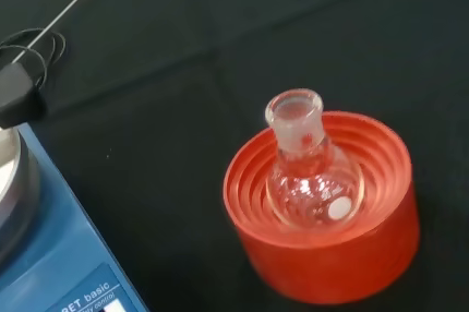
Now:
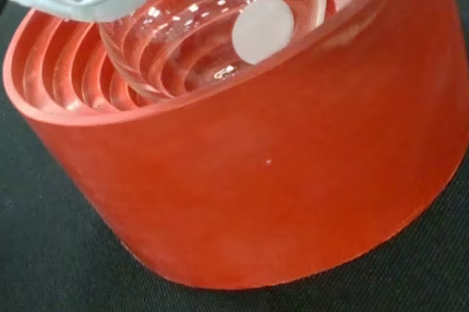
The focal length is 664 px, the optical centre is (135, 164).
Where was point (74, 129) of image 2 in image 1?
[265, 243]
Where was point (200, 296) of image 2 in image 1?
[296, 303]
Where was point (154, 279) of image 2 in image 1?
[275, 292]
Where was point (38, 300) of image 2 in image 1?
[219, 293]
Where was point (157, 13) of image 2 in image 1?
[295, 190]
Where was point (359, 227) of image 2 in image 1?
[365, 288]
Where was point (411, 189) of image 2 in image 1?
[386, 276]
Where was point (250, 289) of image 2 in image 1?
[318, 303]
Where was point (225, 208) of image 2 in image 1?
[318, 277]
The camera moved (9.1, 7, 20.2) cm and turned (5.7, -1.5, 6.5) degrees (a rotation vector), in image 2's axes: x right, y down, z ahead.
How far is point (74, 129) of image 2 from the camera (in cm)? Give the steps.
In image 1: (265, 243)
Lens distortion: small
Without the rotation = (265, 243) rotated by (-5.7, 1.5, -6.5) degrees = (297, 295)
Disparity in x = 297 - 74 = 223 px
Pixels from centre = 297 - 135 = 162 px
Depth = (focal length × move right - pixels from centre × move ahead) / disparity = (664 × 9.1 - 162 × 20.2) / 223 = (6042.4 - 3272.4) / 223 = 2770 / 223 = 12.4 cm
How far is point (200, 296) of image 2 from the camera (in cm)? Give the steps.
In image 1: (296, 303)
Lens distortion: small
Without the rotation = (296, 303) rotated by (-5.7, 1.5, -6.5) degrees = (338, 354)
Disparity in x = 338 - 200 = 138 px
Pixels from centre = 338 - 135 = 203 px
Depth = (focal length × move right - pixels from centre × move ahead) / disparity = (664 × 9.1 - 203 × 20.2) / 138 = (6042.4 - 4100.6) / 138 = 1941.8 / 138 = 14.1 cm
